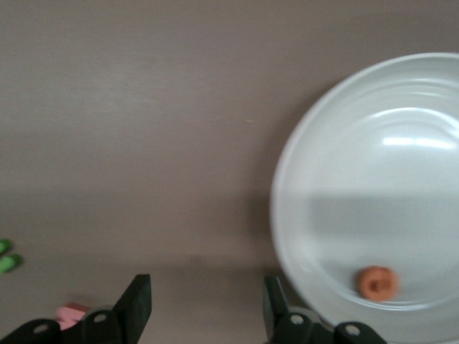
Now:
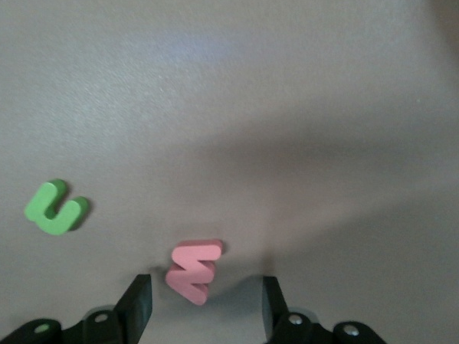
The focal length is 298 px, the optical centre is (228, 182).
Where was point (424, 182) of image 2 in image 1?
[224, 317]
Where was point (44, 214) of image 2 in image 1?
out of view
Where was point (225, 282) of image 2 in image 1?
hidden
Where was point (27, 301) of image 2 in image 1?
out of view
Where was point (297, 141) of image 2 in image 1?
[156, 268]
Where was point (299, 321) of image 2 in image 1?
on the gripper
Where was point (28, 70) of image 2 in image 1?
[12, 171]
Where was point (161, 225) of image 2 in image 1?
[60, 288]
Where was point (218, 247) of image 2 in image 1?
hidden
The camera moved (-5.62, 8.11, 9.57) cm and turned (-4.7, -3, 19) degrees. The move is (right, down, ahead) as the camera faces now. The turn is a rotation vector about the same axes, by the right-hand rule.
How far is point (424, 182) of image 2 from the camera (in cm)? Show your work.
Match in image 1: (224, 317)
Lens distortion: small
With the camera's turn undone = (224, 317) rotated by (4.7, 3, -19) degrees = (278, 281)
Disparity in x = 278 - 424 = -146 px
Pixels from centre = 278 - 228 = 50 px
Depth = (focal length × move right - pixels from centre × move ahead) / disparity = (298 × (-5.62) - 50 × 9.57) / (-146) = (-1674.76 - 478.5) / (-146) = -2153.26 / (-146) = 14.7 cm
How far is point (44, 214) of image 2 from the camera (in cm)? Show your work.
Match in image 1: out of view, so can't triangulate
Estimated depth ≈ 14.9 cm
